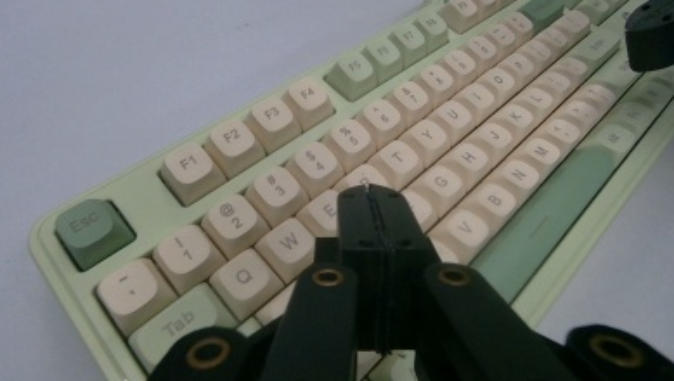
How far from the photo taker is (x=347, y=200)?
89 mm

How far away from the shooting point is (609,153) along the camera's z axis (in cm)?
16.9

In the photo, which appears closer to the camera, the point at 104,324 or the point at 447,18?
the point at 104,324

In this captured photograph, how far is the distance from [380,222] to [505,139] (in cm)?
10.9

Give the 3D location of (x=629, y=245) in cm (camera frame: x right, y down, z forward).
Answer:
(13.5, 2.5, 17.5)

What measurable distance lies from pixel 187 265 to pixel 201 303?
13 millimetres

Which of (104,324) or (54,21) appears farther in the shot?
(54,21)

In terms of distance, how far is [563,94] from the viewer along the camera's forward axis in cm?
19.0

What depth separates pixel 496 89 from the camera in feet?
0.602

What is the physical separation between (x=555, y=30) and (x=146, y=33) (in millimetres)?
244

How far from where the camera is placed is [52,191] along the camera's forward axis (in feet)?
0.546

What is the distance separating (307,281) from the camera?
6.8 cm

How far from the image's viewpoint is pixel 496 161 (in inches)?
6.42

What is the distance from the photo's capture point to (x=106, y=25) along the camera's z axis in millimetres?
236

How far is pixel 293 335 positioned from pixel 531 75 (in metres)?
0.192

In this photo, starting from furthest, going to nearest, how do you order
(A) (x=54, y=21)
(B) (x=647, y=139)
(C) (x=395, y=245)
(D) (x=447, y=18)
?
1. (A) (x=54, y=21)
2. (D) (x=447, y=18)
3. (B) (x=647, y=139)
4. (C) (x=395, y=245)

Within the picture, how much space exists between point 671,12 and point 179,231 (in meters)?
0.201

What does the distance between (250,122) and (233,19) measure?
0.446 ft

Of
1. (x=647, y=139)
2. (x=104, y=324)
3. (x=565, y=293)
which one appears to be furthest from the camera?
(x=647, y=139)

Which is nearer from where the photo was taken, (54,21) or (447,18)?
(447,18)

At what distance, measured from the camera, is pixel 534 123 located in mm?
177

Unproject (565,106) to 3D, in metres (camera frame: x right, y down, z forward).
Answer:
(0.111, -0.041, 0.185)

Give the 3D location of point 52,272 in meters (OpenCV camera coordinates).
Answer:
(-0.092, 0.027, 0.118)
